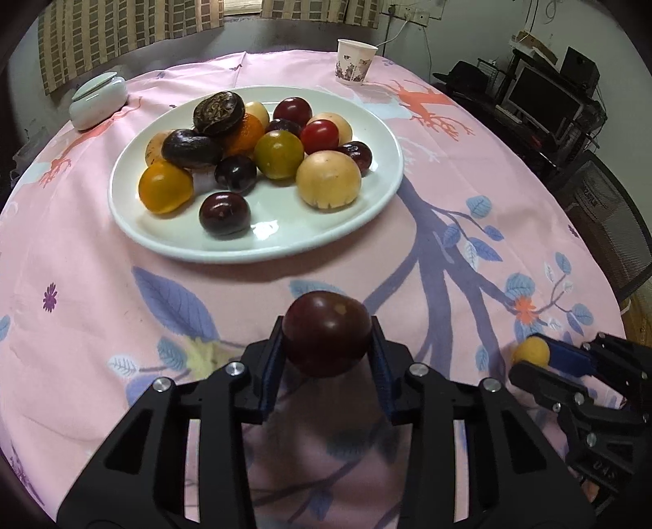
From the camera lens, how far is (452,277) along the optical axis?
165mm

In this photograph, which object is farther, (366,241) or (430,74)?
(430,74)

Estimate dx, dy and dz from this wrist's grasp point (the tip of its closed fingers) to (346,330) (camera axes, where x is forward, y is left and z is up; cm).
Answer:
(-3.5, -0.8, 0.6)

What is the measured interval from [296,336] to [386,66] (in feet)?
2.145

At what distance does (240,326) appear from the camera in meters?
0.130

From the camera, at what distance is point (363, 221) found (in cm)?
14.0

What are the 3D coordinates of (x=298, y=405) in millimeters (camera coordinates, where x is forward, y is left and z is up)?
(109, 13, -74)

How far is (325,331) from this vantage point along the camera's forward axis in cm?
9.3

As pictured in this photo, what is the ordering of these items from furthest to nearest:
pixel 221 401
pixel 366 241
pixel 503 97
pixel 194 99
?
pixel 503 97
pixel 194 99
pixel 366 241
pixel 221 401

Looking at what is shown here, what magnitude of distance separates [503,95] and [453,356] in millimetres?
1612

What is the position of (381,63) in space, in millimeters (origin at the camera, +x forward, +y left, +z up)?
(484, -141, 496)

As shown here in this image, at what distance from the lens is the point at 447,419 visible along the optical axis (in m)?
0.053

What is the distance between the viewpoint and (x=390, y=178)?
17.3 cm

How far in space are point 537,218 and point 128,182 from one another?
42.0 cm

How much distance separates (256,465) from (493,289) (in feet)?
0.642

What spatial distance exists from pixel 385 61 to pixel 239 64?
0.387 meters

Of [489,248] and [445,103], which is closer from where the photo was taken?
[489,248]

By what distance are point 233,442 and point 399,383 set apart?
0.179ft

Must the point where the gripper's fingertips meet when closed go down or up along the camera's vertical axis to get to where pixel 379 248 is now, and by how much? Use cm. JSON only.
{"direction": "up", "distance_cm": 4.2}

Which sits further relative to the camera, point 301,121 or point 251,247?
point 301,121

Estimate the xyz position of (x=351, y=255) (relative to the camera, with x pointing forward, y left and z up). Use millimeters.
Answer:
(165, -17, 2)

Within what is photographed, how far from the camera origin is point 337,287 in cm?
15.2

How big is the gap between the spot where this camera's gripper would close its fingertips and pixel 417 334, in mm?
57

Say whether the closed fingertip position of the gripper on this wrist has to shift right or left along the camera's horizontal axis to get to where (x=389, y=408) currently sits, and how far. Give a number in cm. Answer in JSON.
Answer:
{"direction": "right", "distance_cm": 2.1}

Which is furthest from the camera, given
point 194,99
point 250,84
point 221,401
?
point 250,84

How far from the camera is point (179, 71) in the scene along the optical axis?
38.9 centimetres

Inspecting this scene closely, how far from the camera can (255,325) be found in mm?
131
